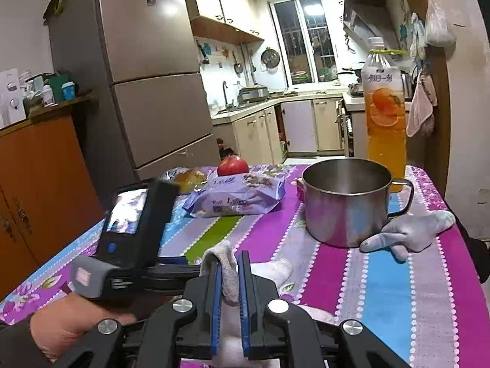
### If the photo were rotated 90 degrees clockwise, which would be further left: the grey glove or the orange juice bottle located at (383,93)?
The grey glove

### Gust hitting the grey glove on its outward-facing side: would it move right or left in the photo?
Left

